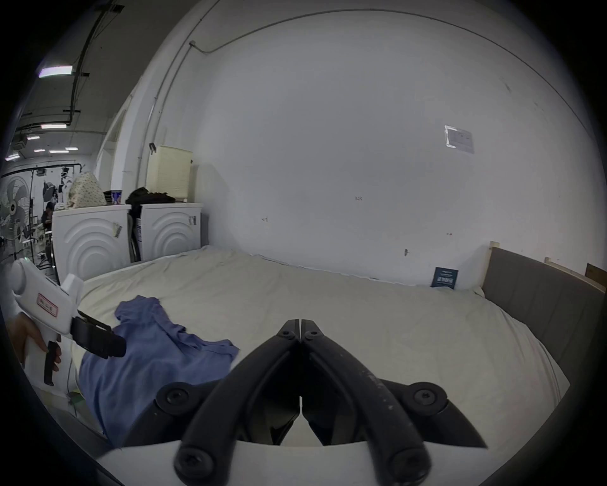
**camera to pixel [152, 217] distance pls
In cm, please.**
The depth is 92.9 cm.

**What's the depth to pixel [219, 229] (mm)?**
Maybe 1466 mm.

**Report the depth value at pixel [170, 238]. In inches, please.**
Maybe 43.5 in.

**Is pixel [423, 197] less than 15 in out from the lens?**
no

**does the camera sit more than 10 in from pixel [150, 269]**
yes

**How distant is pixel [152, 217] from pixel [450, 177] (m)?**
1.939 m or so.

